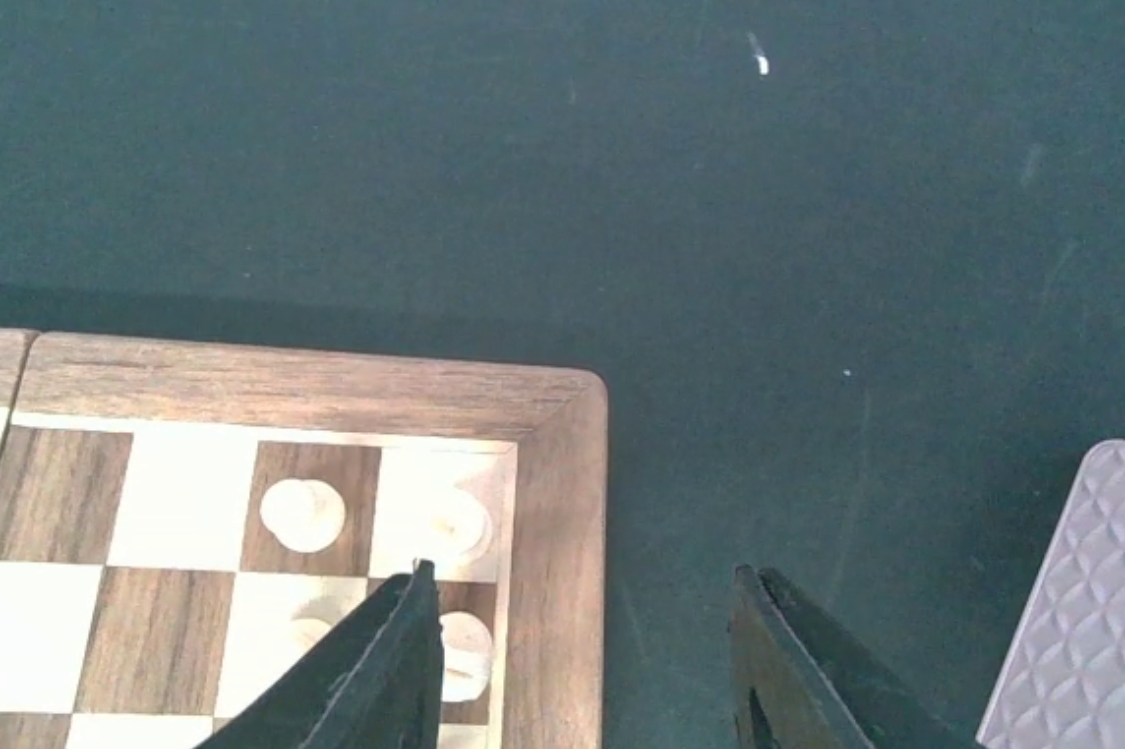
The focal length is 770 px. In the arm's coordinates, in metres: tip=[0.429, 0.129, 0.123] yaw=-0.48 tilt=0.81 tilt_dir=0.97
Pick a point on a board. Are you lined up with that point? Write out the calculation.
Board: at (128, 576)
Where the gripper would land if lowered vertically: (539, 616)
Gap right in the image ≈ -0.093 m
Gap up in the image ≈ 0.008 m
Image right, in the arm's axes = (cos(yaw), sin(yaw)) = (cos(-0.48), sin(-0.48)) = (0.887, -0.462)
Image up, in the arm's axes = (-sin(yaw), cos(yaw)) = (0.462, 0.887)
Move = gap right × image right + gap up × image up = -0.093 × (0.887, -0.462) + 0.008 × (0.462, 0.887) = (-0.079, 0.050) m
Target = tip + move = (0.429, 0.129) + (-0.079, 0.050) = (0.350, 0.179) m
Distance to move = √((-0.079)² + 0.050²) = 0.093 m
Lined up (within 0.02 m)? 0.093 ≥ 0.02, so no
